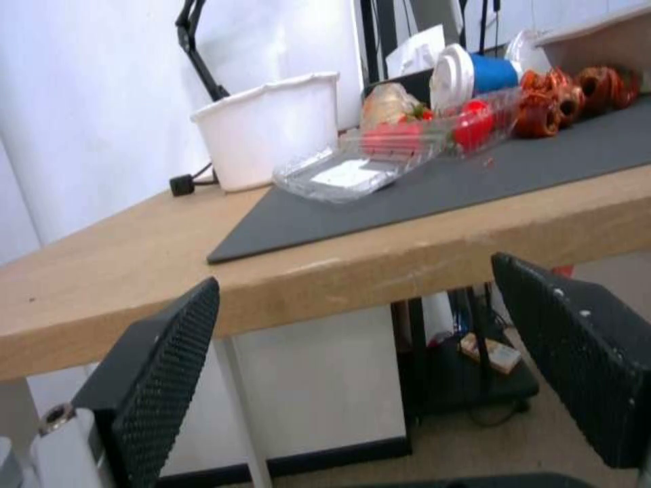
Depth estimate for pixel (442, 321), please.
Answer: 116.2cm
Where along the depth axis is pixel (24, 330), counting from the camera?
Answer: 19.5cm
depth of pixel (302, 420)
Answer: 101.1cm
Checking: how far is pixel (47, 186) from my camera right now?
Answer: 85.0cm
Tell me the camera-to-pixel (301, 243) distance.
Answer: 20.7cm
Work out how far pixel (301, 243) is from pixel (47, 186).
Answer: 97.2cm
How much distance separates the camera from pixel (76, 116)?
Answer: 80.4cm
